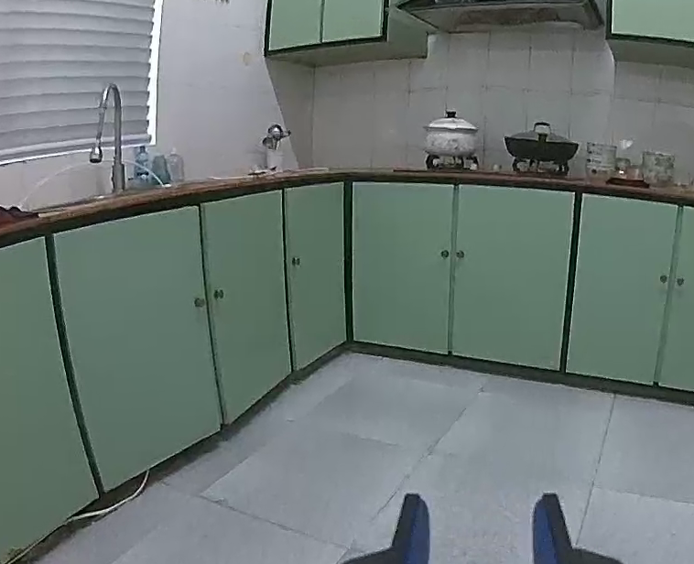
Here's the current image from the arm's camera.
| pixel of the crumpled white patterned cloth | Crumpled white patterned cloth not visible. |
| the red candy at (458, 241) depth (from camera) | Not visible. |
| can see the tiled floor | Yes. |
